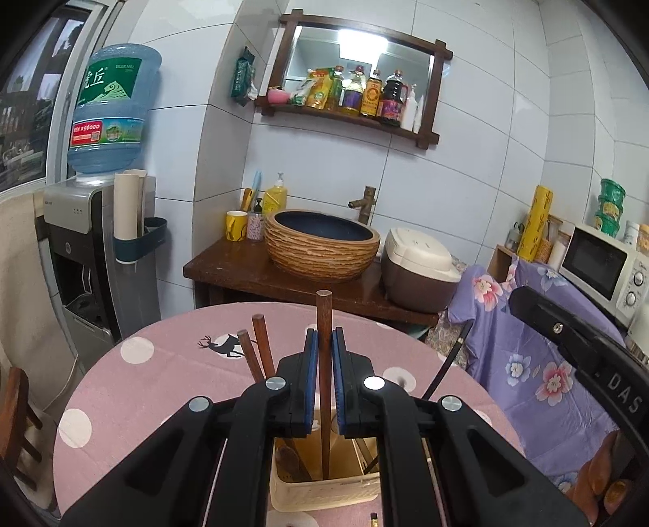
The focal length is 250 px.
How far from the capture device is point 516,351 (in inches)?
28.72

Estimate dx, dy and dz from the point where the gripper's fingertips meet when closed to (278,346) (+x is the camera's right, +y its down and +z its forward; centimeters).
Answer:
(-8.9, 10.8, 32.7)

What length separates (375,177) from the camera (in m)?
0.978

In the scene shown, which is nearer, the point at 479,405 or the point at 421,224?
the point at 479,405

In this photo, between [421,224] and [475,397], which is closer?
[475,397]

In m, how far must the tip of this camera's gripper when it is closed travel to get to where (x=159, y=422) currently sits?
0.309

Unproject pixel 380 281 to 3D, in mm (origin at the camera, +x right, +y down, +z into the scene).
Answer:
(187, 34, 827)

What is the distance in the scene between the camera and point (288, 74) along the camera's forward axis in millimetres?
811

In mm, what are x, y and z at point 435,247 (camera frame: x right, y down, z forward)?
(319, -72, 665)

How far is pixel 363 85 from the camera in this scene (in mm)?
761

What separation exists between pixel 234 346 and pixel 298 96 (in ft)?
2.871

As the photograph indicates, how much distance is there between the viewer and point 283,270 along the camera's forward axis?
75.8 cm

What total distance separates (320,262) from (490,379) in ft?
2.187

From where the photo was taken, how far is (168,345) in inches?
14.84

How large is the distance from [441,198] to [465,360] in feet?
2.288

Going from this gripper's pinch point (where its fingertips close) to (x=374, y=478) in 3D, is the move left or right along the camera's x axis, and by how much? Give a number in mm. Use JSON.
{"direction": "right", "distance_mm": 38}

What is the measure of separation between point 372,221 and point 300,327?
2.233 ft

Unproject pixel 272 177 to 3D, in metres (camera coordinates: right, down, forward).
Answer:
(-0.224, -0.403, 0.991)

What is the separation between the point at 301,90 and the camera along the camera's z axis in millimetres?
761

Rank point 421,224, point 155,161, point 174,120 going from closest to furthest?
point 174,120 < point 155,161 < point 421,224

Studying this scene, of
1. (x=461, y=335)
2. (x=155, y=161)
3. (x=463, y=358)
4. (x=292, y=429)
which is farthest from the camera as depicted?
(x=463, y=358)

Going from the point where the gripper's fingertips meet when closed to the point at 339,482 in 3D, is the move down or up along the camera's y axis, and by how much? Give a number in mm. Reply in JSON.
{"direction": "down", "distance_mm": 112}

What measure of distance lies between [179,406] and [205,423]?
0.319 m

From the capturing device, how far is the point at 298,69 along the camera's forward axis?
2.624ft

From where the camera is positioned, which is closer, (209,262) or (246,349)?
(246,349)

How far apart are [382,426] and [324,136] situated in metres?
1.047

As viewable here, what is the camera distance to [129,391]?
26.0 cm
